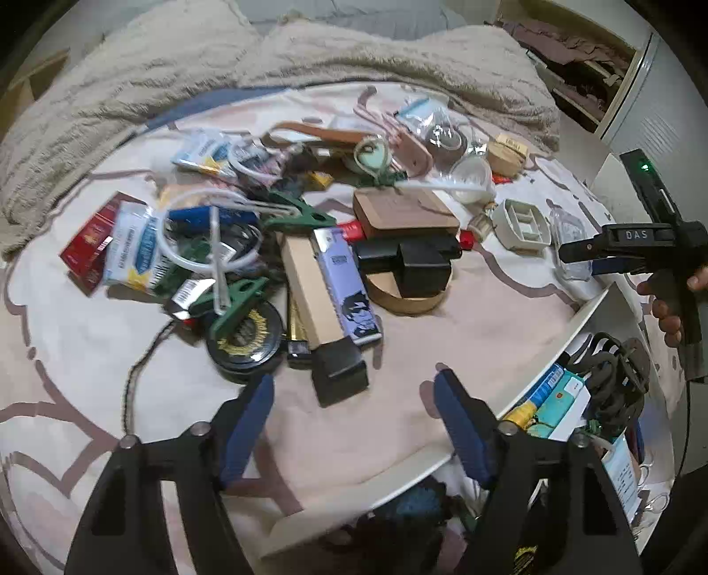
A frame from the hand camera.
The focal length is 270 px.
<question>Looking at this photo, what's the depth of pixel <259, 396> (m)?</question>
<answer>0.096 meters</answer>
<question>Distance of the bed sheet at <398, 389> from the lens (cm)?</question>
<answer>14.8 centimeters</answer>
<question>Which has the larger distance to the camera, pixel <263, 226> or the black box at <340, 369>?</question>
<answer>pixel <263, 226></answer>
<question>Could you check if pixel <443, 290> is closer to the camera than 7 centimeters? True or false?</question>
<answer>false</answer>
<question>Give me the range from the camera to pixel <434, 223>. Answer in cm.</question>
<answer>17.7 centimeters</answer>
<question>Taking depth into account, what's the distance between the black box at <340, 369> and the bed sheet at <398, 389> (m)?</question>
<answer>0.041 meters</answer>
